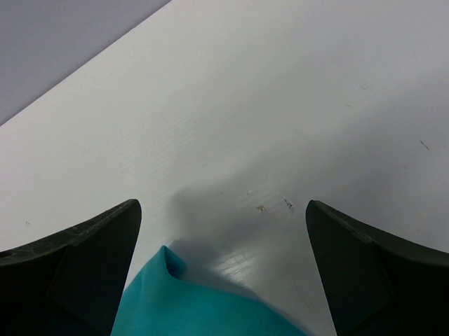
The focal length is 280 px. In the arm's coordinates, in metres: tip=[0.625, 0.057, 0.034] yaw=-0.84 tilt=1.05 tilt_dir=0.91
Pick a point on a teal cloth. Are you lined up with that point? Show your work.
Teal cloth: pixel (161, 304)
Where the gripper would land if lowered vertically: (228, 202)
Gap right in the image ≈ -0.038 m
Gap up in the image ≈ -0.060 m
Image right, in the arm's axes = (cos(yaw), sin(yaw)) = (cos(-0.84), sin(-0.84)) = (0.667, -0.745)
Image up, in the arm's axes = (-sin(yaw), cos(yaw)) = (0.745, 0.667)
Move = gap right × image right + gap up × image up = -0.038 × (0.667, -0.745) + (-0.060) × (0.745, 0.667) = (-0.070, -0.012) m
Target = tip + move = (0.625, 0.057) + (-0.070, -0.012) = (0.555, 0.045) m
Length of the move = √((-0.070)² + (-0.012)²) = 0.071 m
Lined up (within 0.02 m)? 0.071 ≥ 0.02, so no
